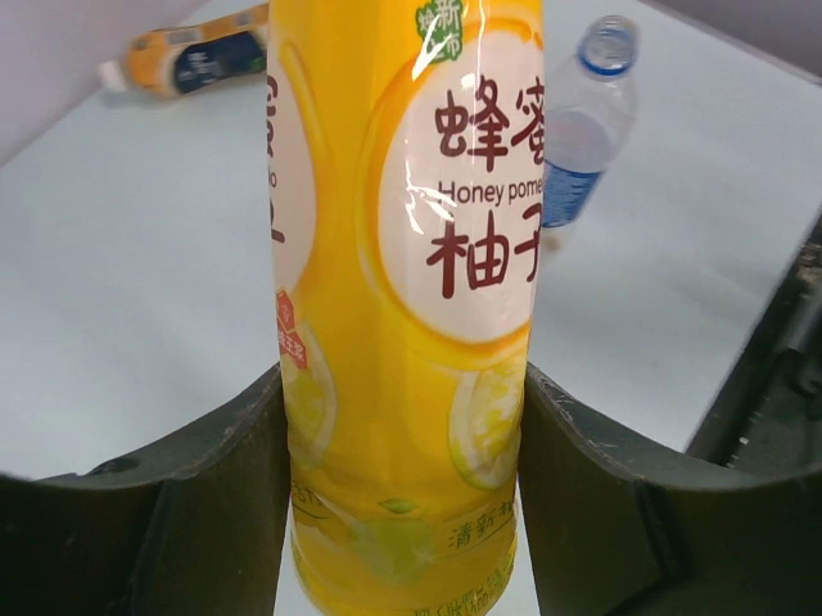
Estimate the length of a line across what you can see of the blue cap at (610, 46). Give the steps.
Real size ≈ 3.1 cm
Edge pixels: (579, 46), (637, 46)
Apparent size = 637 - 579 = 58 px
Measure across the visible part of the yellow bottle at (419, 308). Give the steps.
Real size ≈ 5.0 cm
Edge pixels: (276, 308), (531, 308)
Apparent size = 531 - 276 = 255 px
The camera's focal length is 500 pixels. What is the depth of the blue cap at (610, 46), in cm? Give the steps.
Depth = focal length * real size / apparent size = 500 * 3.1 / 58 = 26.7 cm
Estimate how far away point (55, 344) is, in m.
0.454
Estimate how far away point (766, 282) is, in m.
0.462
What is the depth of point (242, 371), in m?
0.442
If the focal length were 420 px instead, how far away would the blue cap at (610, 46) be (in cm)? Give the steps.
Depth = focal length * real size / apparent size = 420 * 3.1 / 58 = 22.4 cm
